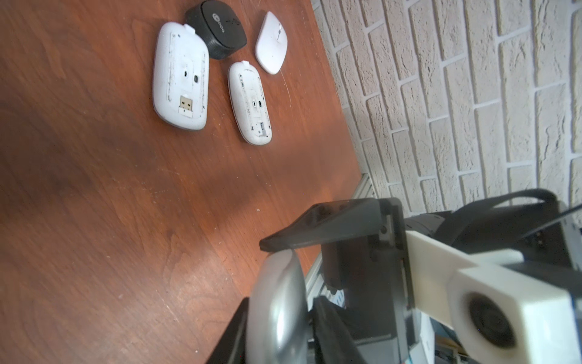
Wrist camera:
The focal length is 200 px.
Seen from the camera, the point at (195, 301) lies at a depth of 229 millimetres.
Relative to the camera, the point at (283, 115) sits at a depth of 390 millimetres.
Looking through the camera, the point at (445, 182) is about 599 millimetres away.
